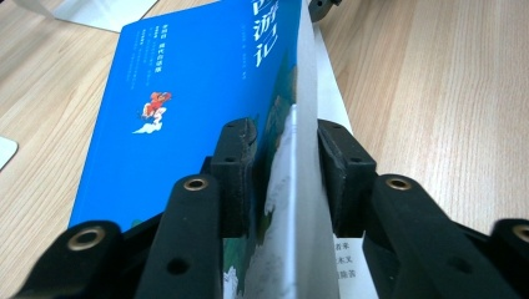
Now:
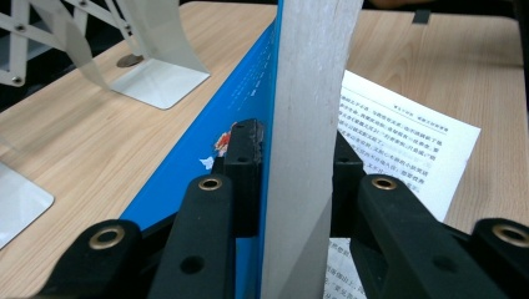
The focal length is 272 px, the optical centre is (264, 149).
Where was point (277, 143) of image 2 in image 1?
moved
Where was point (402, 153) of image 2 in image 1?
moved
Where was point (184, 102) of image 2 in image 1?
hidden
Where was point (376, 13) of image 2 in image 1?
out of view
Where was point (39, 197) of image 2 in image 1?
[0, 145]
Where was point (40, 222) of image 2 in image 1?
[8, 170]
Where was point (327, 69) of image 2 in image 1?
moved
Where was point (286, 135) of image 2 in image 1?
moved
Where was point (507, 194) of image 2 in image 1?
[510, 73]
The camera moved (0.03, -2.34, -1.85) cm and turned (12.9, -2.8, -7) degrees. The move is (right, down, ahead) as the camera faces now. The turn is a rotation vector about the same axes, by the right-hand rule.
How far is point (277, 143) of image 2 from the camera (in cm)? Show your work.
Same point in image 1: it moved, so can't triangulate
Estimated depth ≈ 7.5 cm
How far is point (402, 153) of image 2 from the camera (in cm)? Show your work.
Same point in image 1: it moved, so can't triangulate
Estimated depth ≈ 16.4 cm
